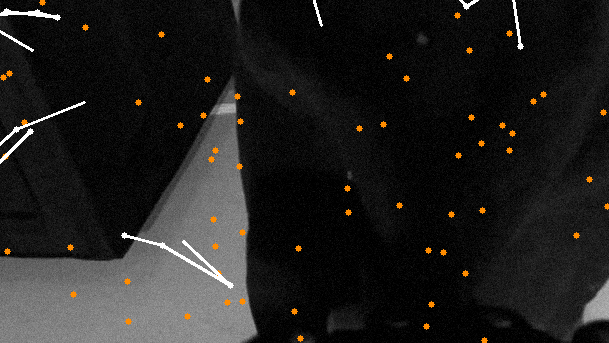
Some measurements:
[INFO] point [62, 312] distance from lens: 43.4 inches.
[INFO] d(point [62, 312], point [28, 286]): 4.6 inches.
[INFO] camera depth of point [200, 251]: 46.0 inches.
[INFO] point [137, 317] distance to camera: 41.5 inches.
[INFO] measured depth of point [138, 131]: 42.5 inches.
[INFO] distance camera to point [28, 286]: 46.3 inches.
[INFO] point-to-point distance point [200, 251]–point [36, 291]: 11.8 inches.
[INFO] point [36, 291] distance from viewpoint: 45.8 inches.
